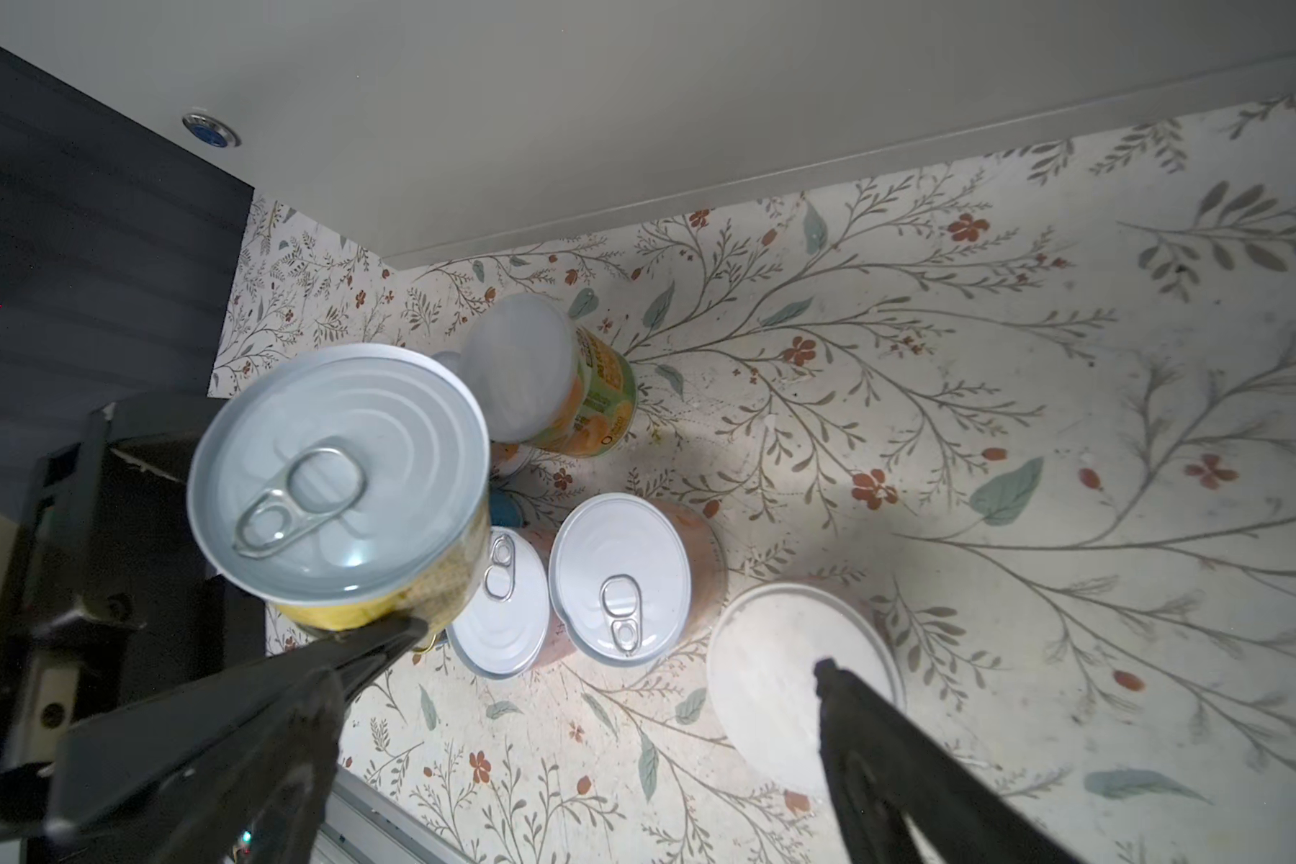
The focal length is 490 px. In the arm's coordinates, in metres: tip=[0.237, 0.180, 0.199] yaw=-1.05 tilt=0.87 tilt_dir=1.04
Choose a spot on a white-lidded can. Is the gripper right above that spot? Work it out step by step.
White-lidded can: pixel (793, 675)
Spot straight below the gripper: (725, 627)
Offset right in the picture: about 0.023 m
Offset up in the picture: about -0.013 m
Picture right, in the arm's axes = (cos(yaw), sin(yaw)) = (cos(-1.05), sin(-1.05)) = (0.498, -0.867)
Picture up, in the arm's axes = (-sin(yaw), cos(yaw)) = (0.867, 0.498)
Move = offset right * picture right + offset up * picture up = 0.023 * (0.498, -0.867) + (-0.013) * (0.867, 0.498) = (0.000, -0.026) m
New position = tip + move = (0.237, 0.180) + (0.000, -0.026) = (0.237, 0.154) m
Distance to move = sqrt(0.000^2 + (-0.026)^2) = 0.026 m
Lined up (within 0.02 m)? 0.026 >= 0.02, so no
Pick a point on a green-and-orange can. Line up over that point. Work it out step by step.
Green-and-orange can: pixel (552, 383)
Spot straight below the gripper: (725, 627)
Offset right in the picture: about -0.073 m
Offset up in the picture: about 0.103 m
Picture right, in the arm's axes = (cos(yaw), sin(yaw)) = (cos(-1.05), sin(-1.05)) = (0.498, -0.867)
Picture up, in the arm's axes = (-sin(yaw), cos(yaw)) = (0.867, 0.498)
Move = offset right * picture right + offset up * picture up = -0.073 * (0.498, -0.867) + 0.103 * (0.867, 0.498) = (0.053, 0.115) m
New position = tip + move = (0.237, 0.180) + (0.053, 0.115) = (0.290, 0.295) m
Distance to move = sqrt(0.053^2 + 0.115^2) = 0.127 m
Lined up before moving (within 0.02 m)? 0.127 >= 0.02, so no
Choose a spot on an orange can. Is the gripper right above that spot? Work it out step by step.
Orange can: pixel (621, 577)
Spot straight below the gripper: (725, 627)
Offset right in the picture: about -0.051 m
Offset up in the picture: about 0.016 m
Picture right, in the arm's axes = (cos(yaw), sin(yaw)) = (cos(-1.05), sin(-1.05)) = (0.498, -0.867)
Picture up, in the arm's axes = (-sin(yaw), cos(yaw)) = (0.867, 0.498)
Move = offset right * picture right + offset up * picture up = -0.051 * (0.498, -0.867) + 0.016 * (0.867, 0.498) = (-0.012, 0.052) m
New position = tip + move = (0.237, 0.180) + (-0.012, 0.052) = (0.225, 0.232) m
Distance to move = sqrt((-0.012)^2 + 0.052^2) = 0.053 m
Lined up (within 0.02 m)? 0.053 >= 0.02, so no
